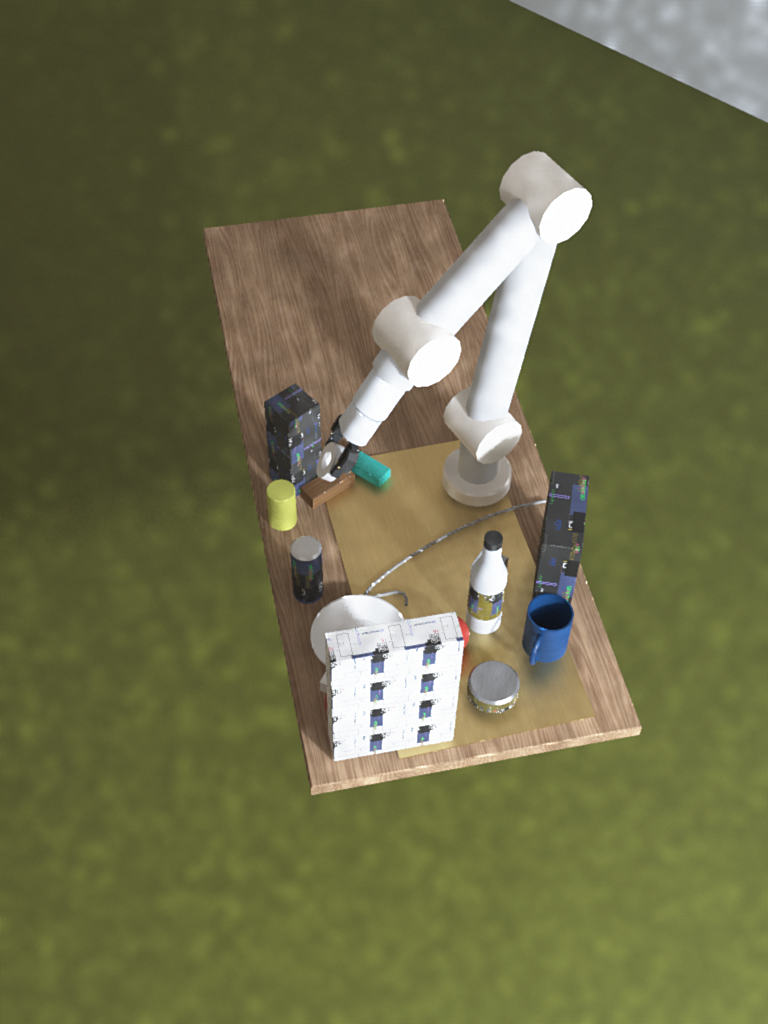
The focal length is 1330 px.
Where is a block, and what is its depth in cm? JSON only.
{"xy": [325, 489], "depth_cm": 243.4}
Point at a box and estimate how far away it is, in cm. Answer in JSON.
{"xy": [393, 685], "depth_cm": 197.4}
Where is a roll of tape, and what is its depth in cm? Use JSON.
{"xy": [328, 460], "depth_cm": 221.0}
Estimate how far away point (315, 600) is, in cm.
230.4
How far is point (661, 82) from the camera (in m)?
4.829
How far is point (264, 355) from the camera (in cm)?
269.3
